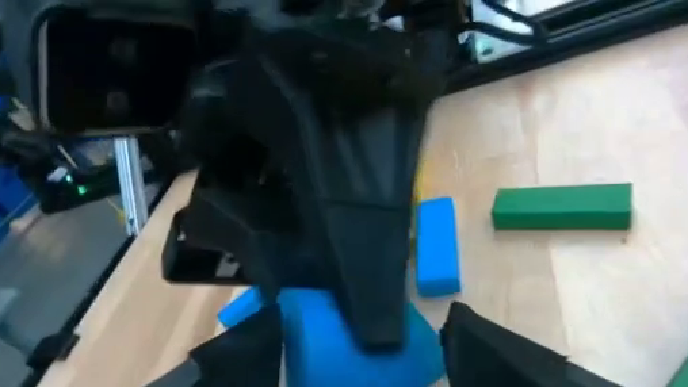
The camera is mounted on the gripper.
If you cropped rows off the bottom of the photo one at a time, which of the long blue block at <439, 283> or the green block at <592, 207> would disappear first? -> the long blue block
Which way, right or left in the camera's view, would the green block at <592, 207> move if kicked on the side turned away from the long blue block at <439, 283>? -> left
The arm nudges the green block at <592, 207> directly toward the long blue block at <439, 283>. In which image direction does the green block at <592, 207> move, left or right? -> left
